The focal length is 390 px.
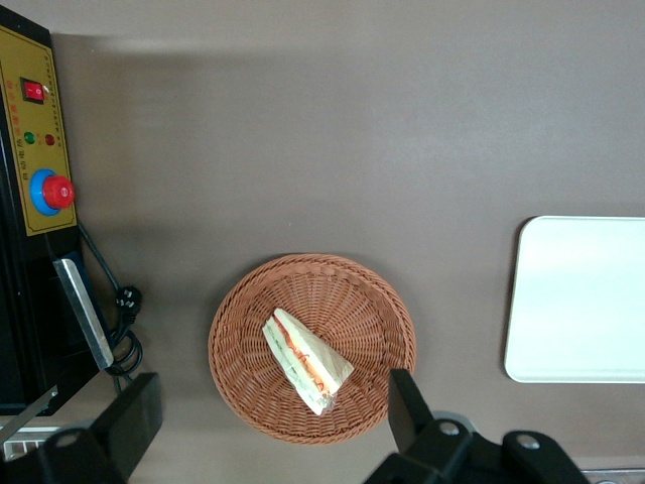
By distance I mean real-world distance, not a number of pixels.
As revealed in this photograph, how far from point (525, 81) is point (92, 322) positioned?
656 millimetres

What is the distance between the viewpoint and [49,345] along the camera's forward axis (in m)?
0.495

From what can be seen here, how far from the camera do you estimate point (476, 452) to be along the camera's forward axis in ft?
0.332

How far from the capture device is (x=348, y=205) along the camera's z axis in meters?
0.564

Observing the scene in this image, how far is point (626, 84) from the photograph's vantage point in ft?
1.751

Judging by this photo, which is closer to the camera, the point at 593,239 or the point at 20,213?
the point at 20,213

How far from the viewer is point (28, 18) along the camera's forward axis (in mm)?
511

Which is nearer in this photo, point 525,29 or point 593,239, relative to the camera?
point 525,29

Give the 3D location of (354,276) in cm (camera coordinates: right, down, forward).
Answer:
(4.0, 4.1, 53.9)

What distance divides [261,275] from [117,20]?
386 mm

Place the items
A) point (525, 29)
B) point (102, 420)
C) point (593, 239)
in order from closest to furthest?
point (102, 420) < point (525, 29) < point (593, 239)

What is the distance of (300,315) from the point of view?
1.904 feet

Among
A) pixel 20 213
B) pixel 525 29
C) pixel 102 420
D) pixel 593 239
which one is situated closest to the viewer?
pixel 102 420

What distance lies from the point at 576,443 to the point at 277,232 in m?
0.605

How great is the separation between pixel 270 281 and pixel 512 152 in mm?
390

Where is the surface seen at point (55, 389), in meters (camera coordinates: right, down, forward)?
(-0.346, 0.183, 0.499)

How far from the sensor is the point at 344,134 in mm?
544

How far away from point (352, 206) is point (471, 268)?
0.666 ft

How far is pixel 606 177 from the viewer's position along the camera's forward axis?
22.01 inches

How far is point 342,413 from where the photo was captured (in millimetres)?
598

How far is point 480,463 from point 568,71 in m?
0.598

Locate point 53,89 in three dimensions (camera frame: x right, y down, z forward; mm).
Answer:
(-356, -207, 510)

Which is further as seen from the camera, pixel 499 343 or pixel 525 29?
pixel 499 343
